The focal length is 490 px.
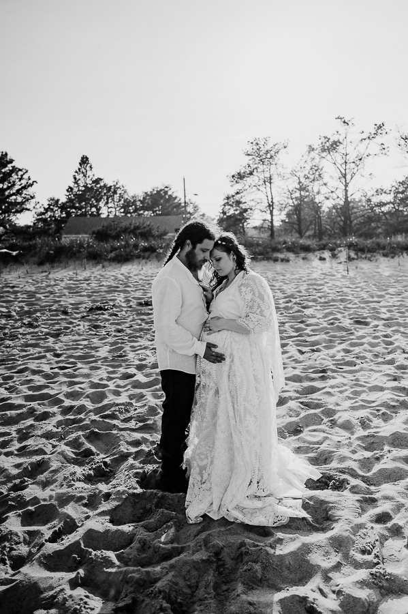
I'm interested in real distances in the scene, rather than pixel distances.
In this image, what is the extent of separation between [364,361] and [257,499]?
3.39m

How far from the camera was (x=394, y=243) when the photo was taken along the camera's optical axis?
16953 millimetres

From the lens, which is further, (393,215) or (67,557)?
(393,215)

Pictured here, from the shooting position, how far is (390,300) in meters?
9.77

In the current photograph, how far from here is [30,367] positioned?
20.8 feet

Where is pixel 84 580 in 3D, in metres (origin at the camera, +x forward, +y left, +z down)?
(2.71, 0.67, 1.53)

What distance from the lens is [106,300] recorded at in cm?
1072

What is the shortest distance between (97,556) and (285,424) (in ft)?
6.99

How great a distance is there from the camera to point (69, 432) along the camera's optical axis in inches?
177

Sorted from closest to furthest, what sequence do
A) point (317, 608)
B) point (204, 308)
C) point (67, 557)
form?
point (317, 608) < point (67, 557) < point (204, 308)

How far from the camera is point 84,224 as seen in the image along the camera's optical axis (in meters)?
42.2

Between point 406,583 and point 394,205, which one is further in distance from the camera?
point 394,205

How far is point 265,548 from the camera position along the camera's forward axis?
9.23ft

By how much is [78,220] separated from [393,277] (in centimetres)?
3463

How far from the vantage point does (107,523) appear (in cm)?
317

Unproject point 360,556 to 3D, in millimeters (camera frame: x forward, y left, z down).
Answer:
(2725, -880, 1398)

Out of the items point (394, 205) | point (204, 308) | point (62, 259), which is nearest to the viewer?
point (204, 308)

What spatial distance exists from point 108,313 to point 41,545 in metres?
6.70

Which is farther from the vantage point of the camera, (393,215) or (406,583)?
(393,215)

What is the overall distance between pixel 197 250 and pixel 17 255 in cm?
1413

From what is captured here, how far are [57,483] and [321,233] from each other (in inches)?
1090

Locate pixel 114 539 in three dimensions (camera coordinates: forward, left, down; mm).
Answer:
(3051, 561, 1458)

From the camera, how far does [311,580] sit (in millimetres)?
2578
